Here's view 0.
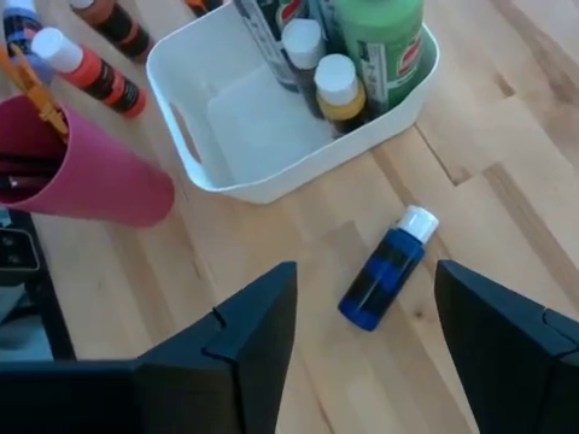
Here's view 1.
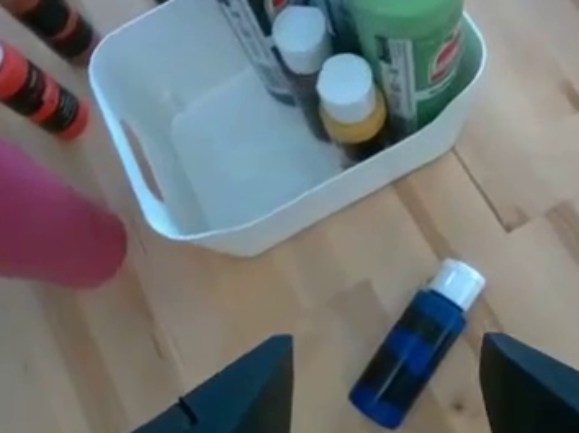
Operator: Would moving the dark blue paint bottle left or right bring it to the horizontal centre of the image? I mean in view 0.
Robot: Left.
